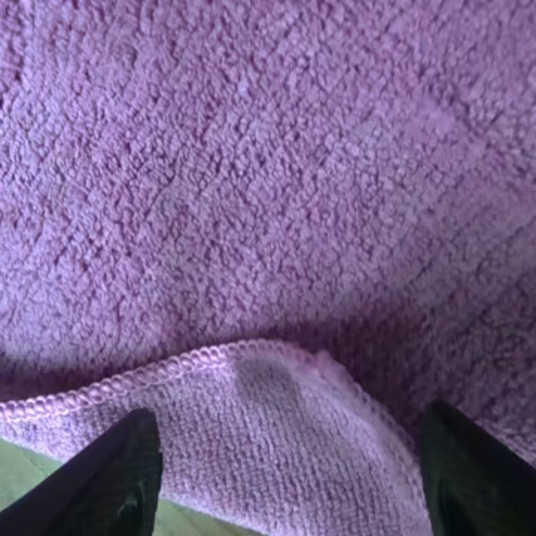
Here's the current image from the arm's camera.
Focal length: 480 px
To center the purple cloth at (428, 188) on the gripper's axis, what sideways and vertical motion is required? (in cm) Right 3.1 centimeters; up 4.4 centimeters.
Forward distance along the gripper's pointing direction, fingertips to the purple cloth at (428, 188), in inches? 1.1 inches.
